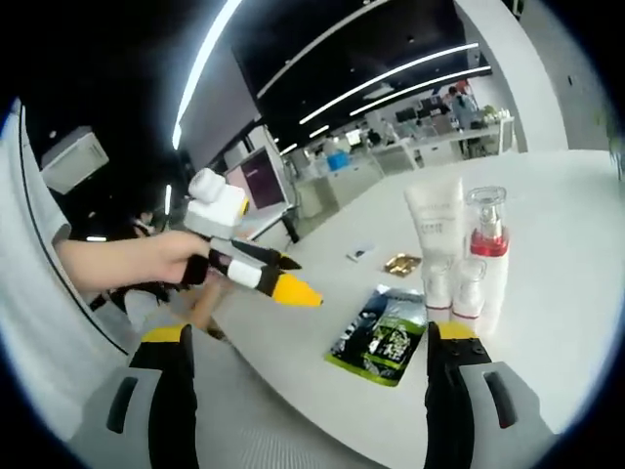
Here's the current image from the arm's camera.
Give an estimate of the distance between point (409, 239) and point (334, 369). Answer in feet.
1.1 feet

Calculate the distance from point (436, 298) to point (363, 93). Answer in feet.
16.1 feet

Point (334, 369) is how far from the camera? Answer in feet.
0.7 feet

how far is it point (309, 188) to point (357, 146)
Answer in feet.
5.8 feet

